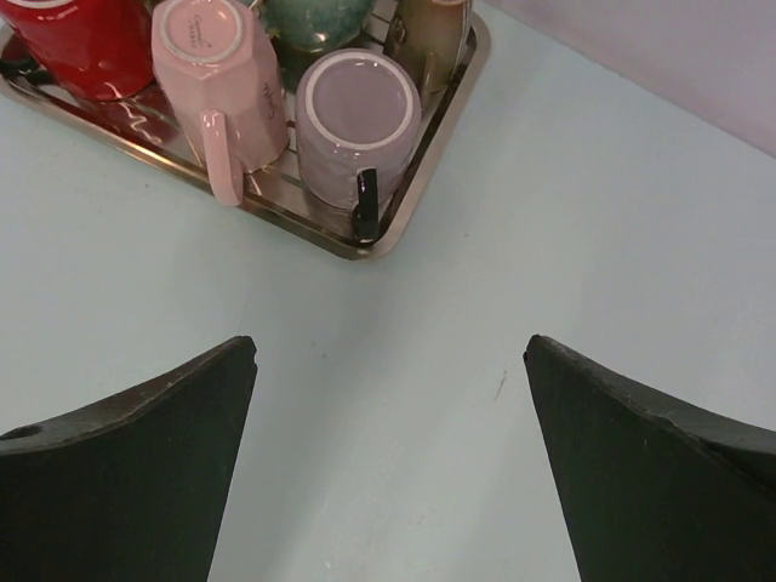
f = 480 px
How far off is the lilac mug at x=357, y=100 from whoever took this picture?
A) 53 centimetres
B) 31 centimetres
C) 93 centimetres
B) 31 centimetres
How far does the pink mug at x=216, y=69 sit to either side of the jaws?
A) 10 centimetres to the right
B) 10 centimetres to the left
B) 10 centimetres to the left
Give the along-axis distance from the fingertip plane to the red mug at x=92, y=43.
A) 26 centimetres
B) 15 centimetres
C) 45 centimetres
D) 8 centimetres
A) 26 centimetres
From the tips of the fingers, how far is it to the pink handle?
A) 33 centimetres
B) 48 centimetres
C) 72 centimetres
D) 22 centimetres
D) 22 centimetres
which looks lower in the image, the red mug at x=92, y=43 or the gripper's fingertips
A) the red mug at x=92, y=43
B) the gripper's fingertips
B) the gripper's fingertips
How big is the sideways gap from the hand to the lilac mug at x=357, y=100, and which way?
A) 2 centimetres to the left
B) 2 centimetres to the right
A) 2 centimetres to the left
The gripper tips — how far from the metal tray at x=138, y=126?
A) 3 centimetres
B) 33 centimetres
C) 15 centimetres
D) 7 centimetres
B) 33 centimetres
